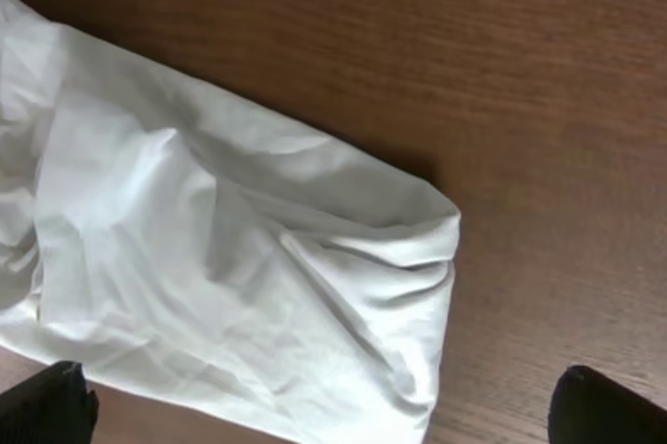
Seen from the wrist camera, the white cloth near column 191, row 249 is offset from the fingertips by 2.4 in to the left.
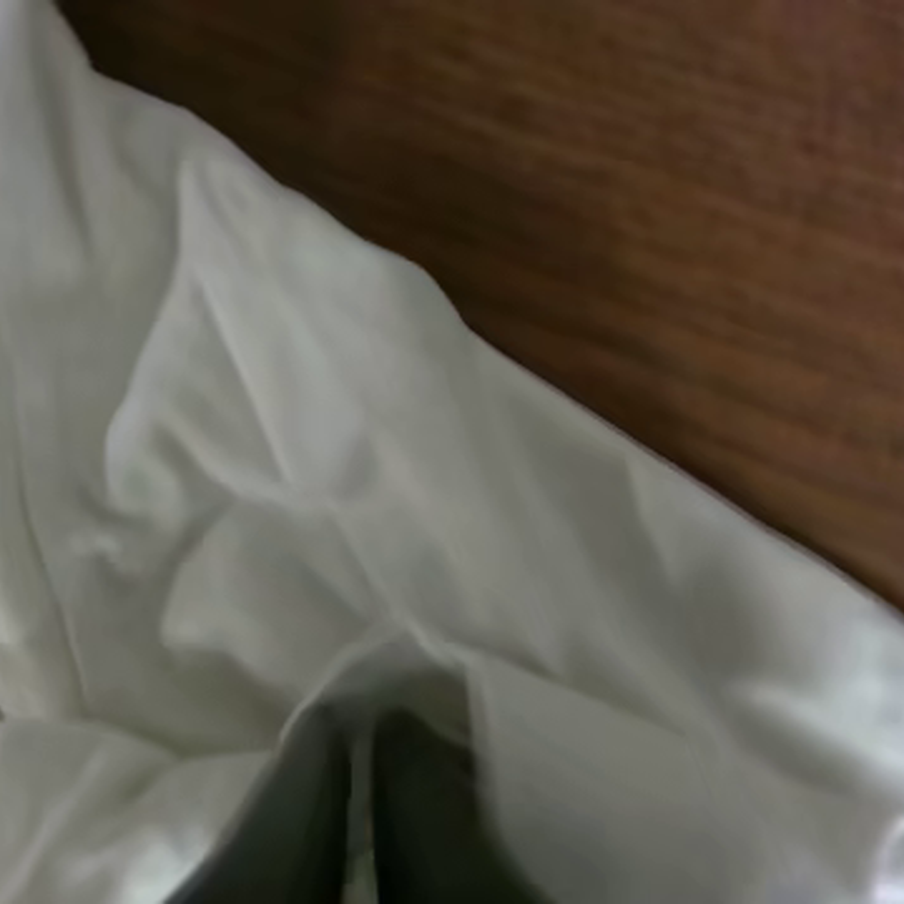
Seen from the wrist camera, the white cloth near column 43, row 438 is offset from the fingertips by 1.8 in to the left.
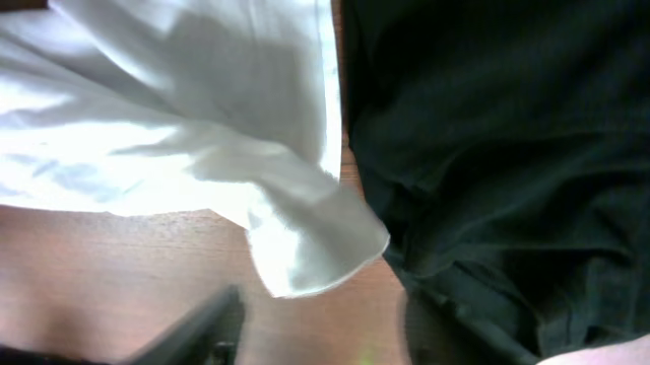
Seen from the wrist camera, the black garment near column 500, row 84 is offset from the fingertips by 2.6 in to the right.
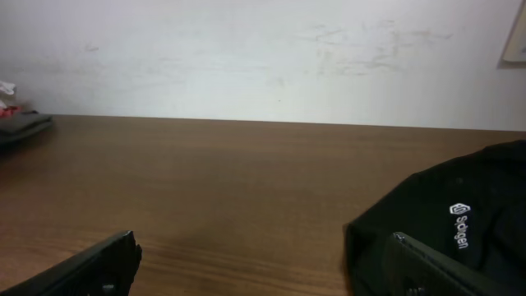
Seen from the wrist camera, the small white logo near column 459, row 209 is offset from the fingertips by 9.9 in to the right.
